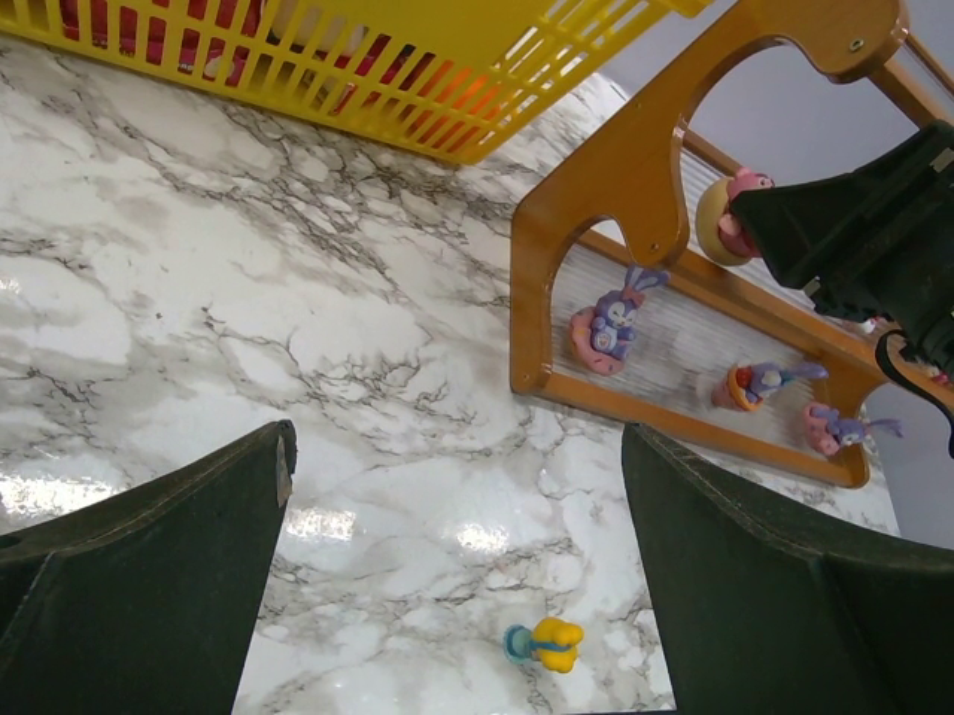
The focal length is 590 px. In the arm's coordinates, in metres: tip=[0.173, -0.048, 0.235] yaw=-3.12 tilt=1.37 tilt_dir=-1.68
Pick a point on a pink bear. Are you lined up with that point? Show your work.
Pink bear: at (734, 237)
Where the gripper would land if it went straight down: (241, 550)
Gap right in the image ≈ 0.228 m
Gap up in the image ≈ 0.189 m
Image right, in the arm's axes = (cos(yaw), sin(yaw)) = (cos(-3.12), sin(-3.12)) = (-1.000, -0.022)
Image up, in the arm's axes = (-sin(yaw), cos(yaw)) = (0.022, -1.000)
Move = gap right × image right + gap up × image up = 0.228 × (-1.000, -0.022) + 0.189 × (0.022, -1.000) = (-0.224, -0.194) m
Goal = tip + move = (0.173, -0.048) + (-0.224, -0.194) = (-0.051, -0.242) m
Distance to move = √((-0.224)² + (-0.194)²) = 0.296 m
Lined up (within 0.02 m)? 0.296 ≥ 0.02, so no
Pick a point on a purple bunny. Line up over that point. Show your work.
Purple bunny: at (614, 313)
Where the gripper would land if it went straight down: (241, 550)
Gap right in the image ≈ 0.245 m
Gap up in the image ≈ 0.200 m
Image right, in the arm's axes = (cos(yaw), sin(yaw)) = (cos(-3.12), sin(-3.12)) = (-1.000, -0.022)
Image up, in the arm's axes = (-sin(yaw), cos(yaw)) = (0.022, -1.000)
Move = gap right × image right + gap up × image up = 0.245 × (-1.000, -0.022) + 0.200 × (0.022, -1.000) = (-0.241, -0.205) m
Goal = tip + move = (0.173, -0.048) + (-0.241, -0.205) = (-0.068, -0.253) m
Distance to move = √((-0.241)² + (-0.205)²) = 0.316 m
Lined up before moving (within 0.02 m)? 0.316 ≥ 0.02, so no
